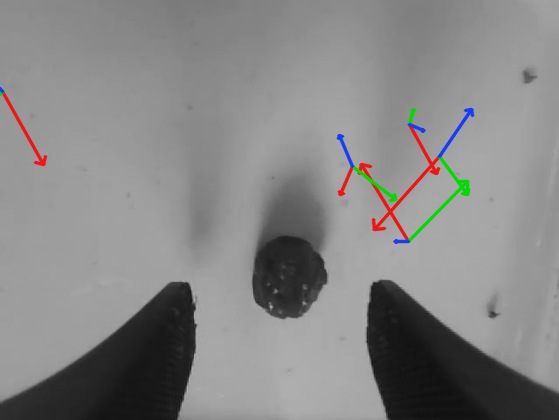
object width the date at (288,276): 22 millimeters
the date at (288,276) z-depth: 123 millimeters
